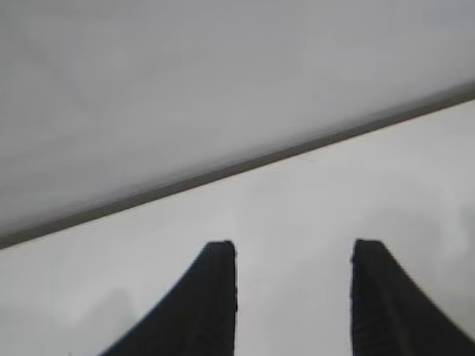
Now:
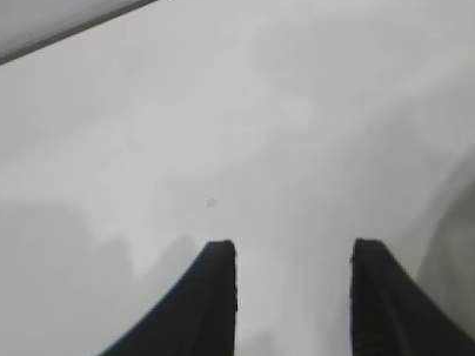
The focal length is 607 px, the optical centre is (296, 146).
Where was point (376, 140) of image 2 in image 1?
out of view
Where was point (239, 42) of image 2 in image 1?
[309, 237]
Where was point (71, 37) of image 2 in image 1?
[124, 213]
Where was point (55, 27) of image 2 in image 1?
[108, 200]
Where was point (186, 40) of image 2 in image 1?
[251, 229]
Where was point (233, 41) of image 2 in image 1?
[302, 235]
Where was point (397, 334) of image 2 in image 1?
on the gripper
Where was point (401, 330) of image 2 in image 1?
on the gripper
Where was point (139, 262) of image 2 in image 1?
out of view
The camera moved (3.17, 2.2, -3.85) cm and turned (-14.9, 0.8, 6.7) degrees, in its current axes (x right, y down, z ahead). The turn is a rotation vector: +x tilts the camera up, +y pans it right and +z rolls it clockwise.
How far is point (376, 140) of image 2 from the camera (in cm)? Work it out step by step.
In image 1: out of view, so can't triangulate
Estimated depth ~ 32.2 cm
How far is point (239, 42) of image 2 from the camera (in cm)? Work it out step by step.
In image 1: (309, 237)
Lens distortion: small
With the camera's turn undone = (309, 237) rotated by (14.9, -0.8, -6.7) degrees = (302, 77)
Parallax in x = 302 - 239 = 63 px
Pixels from centre = 302 - 296 = 6 px
Depth = (focal length * move right - pixels from centre * move ahead) / parallax = (607 * 3.17 - 6 * (-3.85)) / 63 = (1924.19 - (-23.1)) / 63 = 1947.29 / 63 = 30.9 cm
